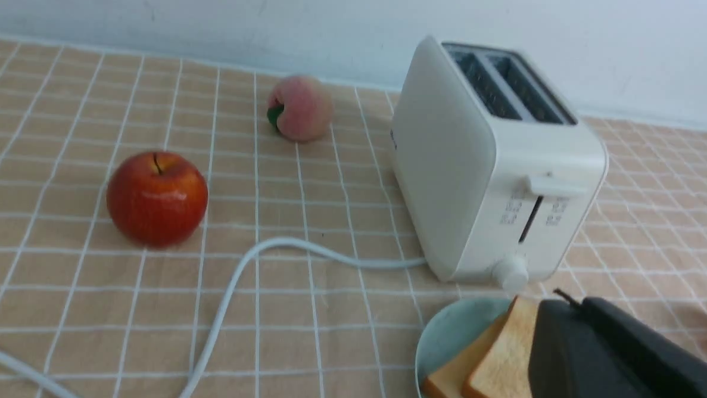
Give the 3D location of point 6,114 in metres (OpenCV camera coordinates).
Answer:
(-0.348, -0.085, 0.549)

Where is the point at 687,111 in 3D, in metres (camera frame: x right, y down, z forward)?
(0.592, -0.155, 0.948)

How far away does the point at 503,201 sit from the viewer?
0.443 meters

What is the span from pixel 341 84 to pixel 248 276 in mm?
410

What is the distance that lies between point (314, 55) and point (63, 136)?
0.360 m

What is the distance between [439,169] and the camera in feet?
1.592

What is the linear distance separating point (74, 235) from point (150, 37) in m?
0.360

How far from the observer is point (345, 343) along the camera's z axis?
44.7cm

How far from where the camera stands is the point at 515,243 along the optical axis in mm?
482

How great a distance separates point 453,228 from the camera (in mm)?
461

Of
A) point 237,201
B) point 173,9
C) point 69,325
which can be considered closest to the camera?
point 69,325

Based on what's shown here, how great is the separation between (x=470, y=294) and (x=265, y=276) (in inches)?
7.67

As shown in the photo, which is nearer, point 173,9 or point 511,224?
point 511,224

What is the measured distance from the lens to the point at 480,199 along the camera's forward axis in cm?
43.5

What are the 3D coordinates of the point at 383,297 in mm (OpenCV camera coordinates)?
(27, 91, 494)

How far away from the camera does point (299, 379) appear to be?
16.25 inches

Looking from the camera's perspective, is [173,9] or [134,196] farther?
[173,9]

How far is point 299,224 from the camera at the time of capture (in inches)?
21.27

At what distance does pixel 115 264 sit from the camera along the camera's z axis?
1.476ft

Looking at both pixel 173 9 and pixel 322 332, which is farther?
pixel 173 9

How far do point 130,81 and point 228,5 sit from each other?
0.162 m

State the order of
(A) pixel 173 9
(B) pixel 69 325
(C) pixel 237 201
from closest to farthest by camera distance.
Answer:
(B) pixel 69 325 → (C) pixel 237 201 → (A) pixel 173 9

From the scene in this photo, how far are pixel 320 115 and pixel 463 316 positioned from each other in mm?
284
